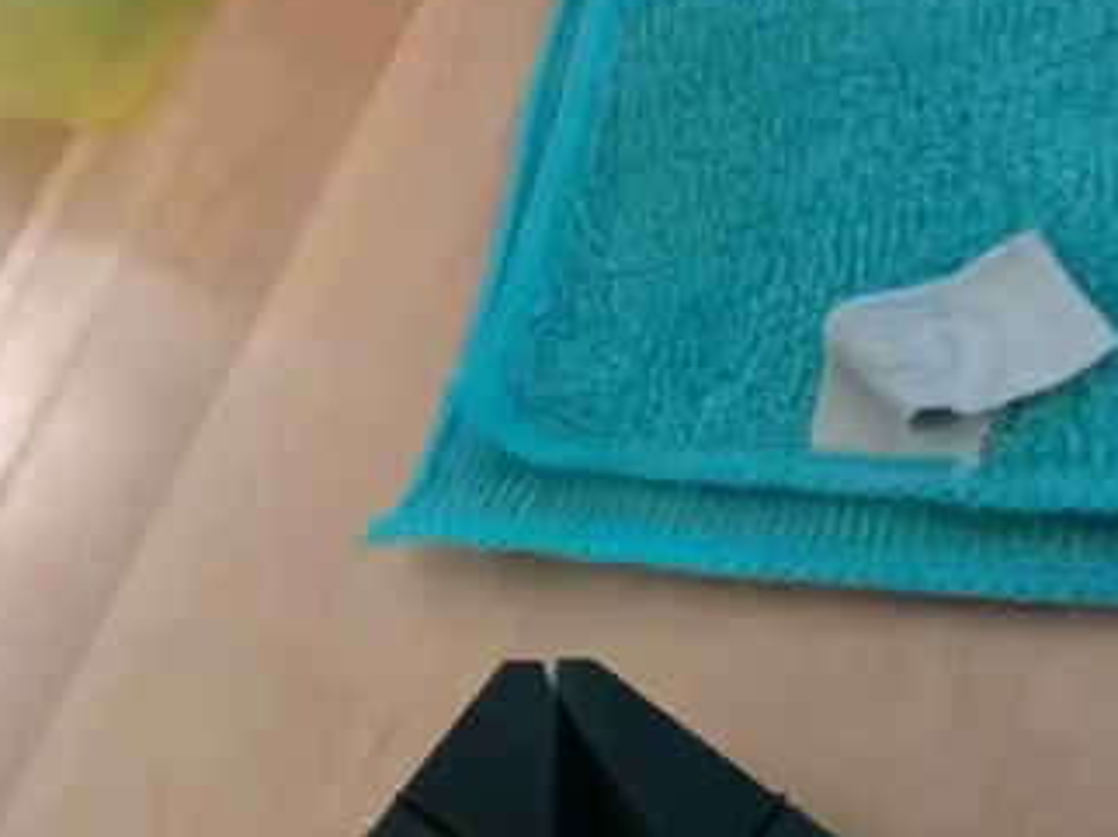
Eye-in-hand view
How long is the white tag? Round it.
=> 3 centimeters
